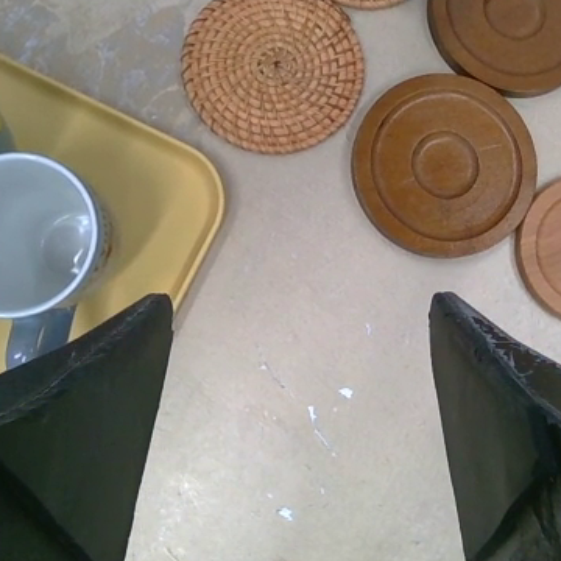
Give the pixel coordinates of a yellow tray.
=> (164, 164)
